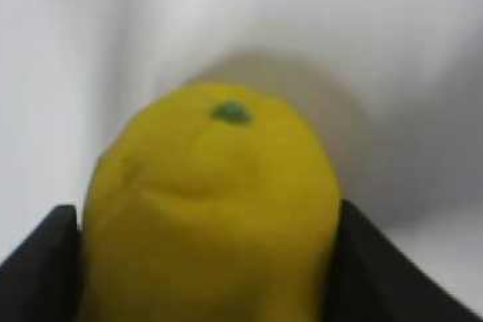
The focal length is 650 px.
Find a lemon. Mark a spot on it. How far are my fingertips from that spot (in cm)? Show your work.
Where the fingertips would meet: at (199, 247), depth ≈ 12.1 cm
Lemon: at (212, 207), depth ≈ 9.7 cm
Forward = object depth − fingertip depth = 9.7 − 12.1 = -2.4 cm
Right of the fingertips ≈ 0.2 cm
Down from the fingertips ≈ -1.1 cm
Total distance = √(forward² + right² + down²) = √((-2.4)² + 0.2² + (-1.1)²) = 2.6 cm
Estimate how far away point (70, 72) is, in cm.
14.0
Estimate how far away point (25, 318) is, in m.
0.081
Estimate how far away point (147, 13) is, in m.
0.129
